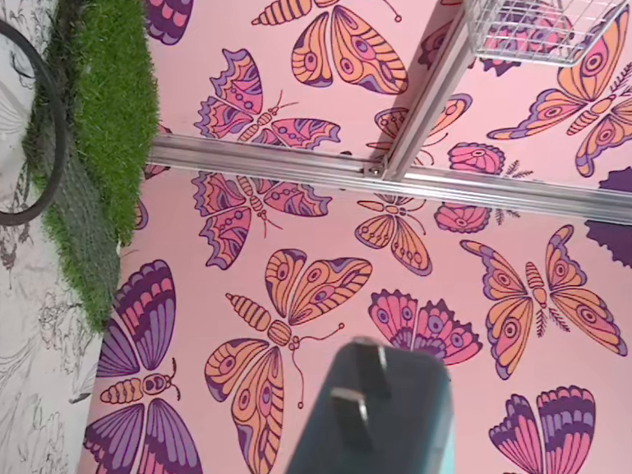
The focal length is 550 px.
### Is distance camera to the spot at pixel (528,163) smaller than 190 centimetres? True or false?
true

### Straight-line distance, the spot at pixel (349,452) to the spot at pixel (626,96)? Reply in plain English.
Straight line: 80.1 centimetres.

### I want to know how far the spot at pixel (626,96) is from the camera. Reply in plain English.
That's 77.0 centimetres.

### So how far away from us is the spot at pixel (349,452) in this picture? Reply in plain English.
It's about 10.9 centimetres away.

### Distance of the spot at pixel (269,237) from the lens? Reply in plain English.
Maybe 83.5 centimetres.

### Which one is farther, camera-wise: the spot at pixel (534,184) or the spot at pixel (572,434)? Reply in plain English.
The spot at pixel (534,184) sits farther back.

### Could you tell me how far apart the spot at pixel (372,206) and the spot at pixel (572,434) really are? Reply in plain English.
I get 41.5 centimetres.

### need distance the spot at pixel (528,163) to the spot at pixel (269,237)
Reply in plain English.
My estimate is 41.9 centimetres.

